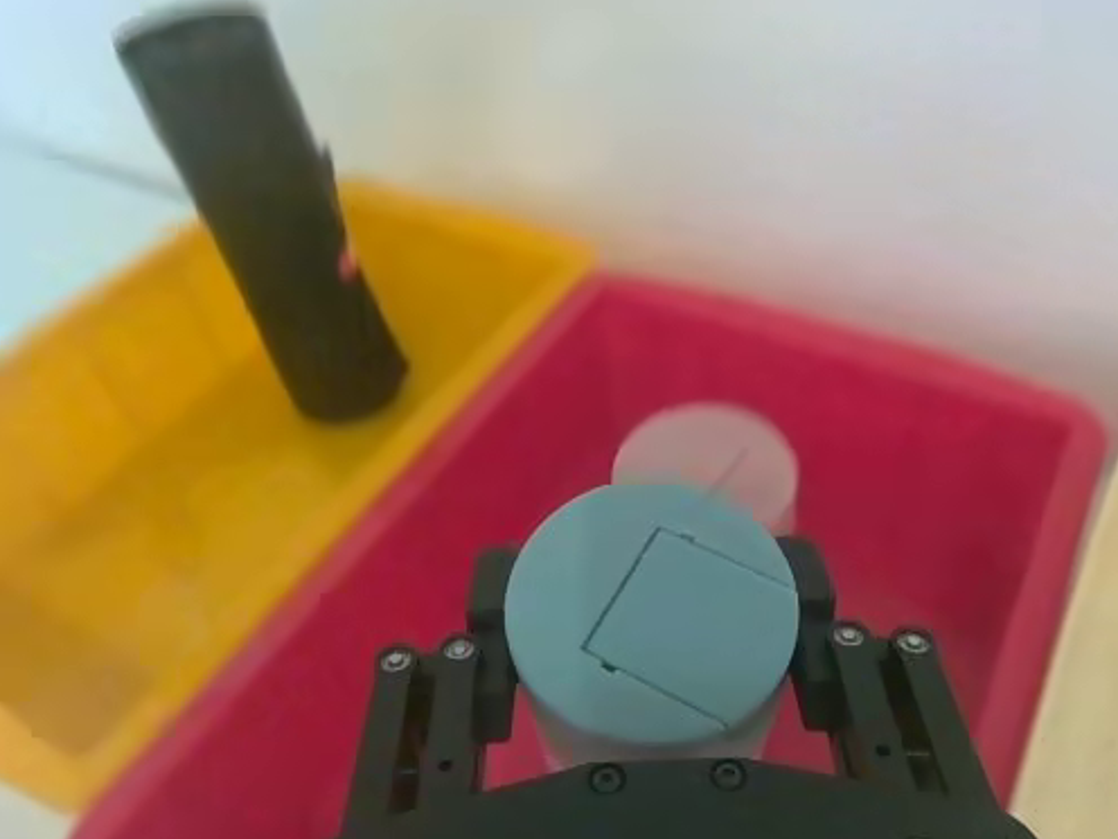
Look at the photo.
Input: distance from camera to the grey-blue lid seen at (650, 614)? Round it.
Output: Approximately 0.15 m
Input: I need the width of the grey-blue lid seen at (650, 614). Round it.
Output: Approximately 0.05 m
